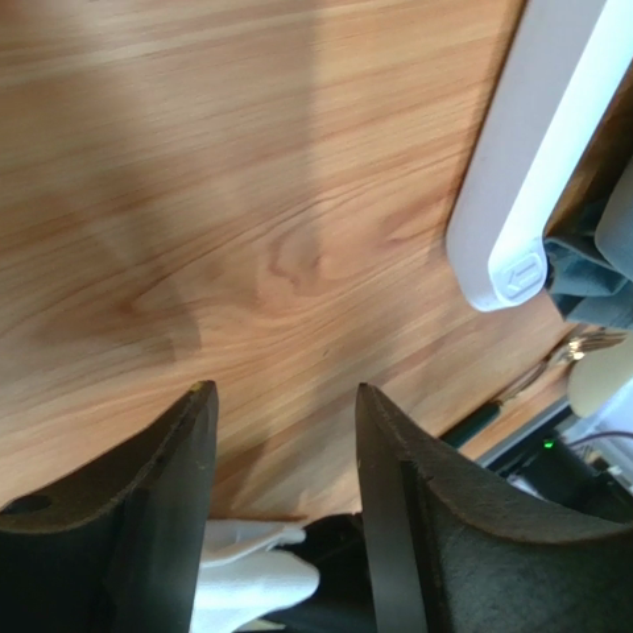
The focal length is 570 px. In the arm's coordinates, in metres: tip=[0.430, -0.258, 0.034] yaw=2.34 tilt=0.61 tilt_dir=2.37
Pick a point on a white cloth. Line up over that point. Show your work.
White cloth: at (228, 603)
Where the gripper would land: (235, 331)
Gap right in the image: about -0.032 m
Gap up in the image: about -0.097 m
Image right, in the arm's axes = (cos(yaw), sin(yaw)) = (cos(2.34), sin(2.34)) = (-0.696, 0.718)
Image up, in the arm's axes = (-sin(yaw), cos(yaw)) = (-0.718, -0.696)
Move = gap right * image right + gap up * image up = -0.032 * (-0.696, 0.718) + (-0.097) * (-0.718, -0.696) = (0.092, 0.045) m
New position = tip + move = (0.430, -0.258) + (0.092, 0.045) = (0.522, -0.213) m
Distance to move = sqrt(0.092^2 + 0.045^2) = 0.102 m
Lined up before moving (within 0.02 m)? 0.102 >= 0.02, so no
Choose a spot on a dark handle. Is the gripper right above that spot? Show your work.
Dark handle: at (485, 414)
Where the gripper would land: (235, 331)
Gap right in the image: about 0.184 m
Gap up in the image: about -0.214 m
Image right, in the arm's axes = (cos(yaw), sin(yaw)) = (cos(2.34), sin(2.34)) = (-0.696, 0.718)
Image up, in the arm's axes = (-sin(yaw), cos(yaw)) = (-0.718, -0.696)
Move = gap right * image right + gap up * image up = 0.184 * (-0.696, 0.718) + (-0.214) * (-0.718, -0.696) = (0.026, 0.281) m
New position = tip + move = (0.430, -0.258) + (0.026, 0.281) = (0.456, 0.023) m
Distance to move = sqrt(0.026^2 + 0.281^2) = 0.282 m
Lined up (within 0.02 m)? 0.282 >= 0.02, so no
